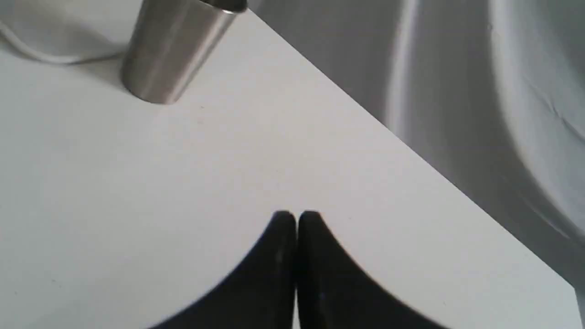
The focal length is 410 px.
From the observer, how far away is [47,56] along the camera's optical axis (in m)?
0.32

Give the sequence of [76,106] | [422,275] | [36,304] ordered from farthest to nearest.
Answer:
[422,275], [76,106], [36,304]

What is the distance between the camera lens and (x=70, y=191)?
0.853ft

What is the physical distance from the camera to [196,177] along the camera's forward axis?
1.075ft

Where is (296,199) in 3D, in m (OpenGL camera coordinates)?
(0.003, -0.043, -0.389)

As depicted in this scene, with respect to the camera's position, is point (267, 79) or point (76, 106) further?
point (267, 79)

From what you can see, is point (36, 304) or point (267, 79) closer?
point (36, 304)

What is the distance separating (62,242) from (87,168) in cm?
6.0

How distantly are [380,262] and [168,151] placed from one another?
225 mm

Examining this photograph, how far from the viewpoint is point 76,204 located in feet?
0.84

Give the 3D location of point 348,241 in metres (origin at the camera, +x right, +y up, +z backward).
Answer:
(0.053, -0.084, -0.393)

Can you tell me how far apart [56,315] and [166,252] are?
0.235ft

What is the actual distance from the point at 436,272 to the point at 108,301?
34.7 cm

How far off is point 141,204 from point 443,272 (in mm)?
340

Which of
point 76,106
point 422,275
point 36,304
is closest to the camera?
point 36,304

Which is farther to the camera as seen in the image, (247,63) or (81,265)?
(247,63)

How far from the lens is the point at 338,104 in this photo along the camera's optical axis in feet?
1.98

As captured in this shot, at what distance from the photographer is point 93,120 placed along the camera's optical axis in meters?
0.31

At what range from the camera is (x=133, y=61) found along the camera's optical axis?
36.3 centimetres

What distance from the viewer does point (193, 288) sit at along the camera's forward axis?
0.26 metres

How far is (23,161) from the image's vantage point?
254 millimetres

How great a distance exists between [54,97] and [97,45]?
0.08m

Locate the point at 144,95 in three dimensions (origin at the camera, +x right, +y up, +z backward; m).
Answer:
(-0.135, 0.053, -0.372)
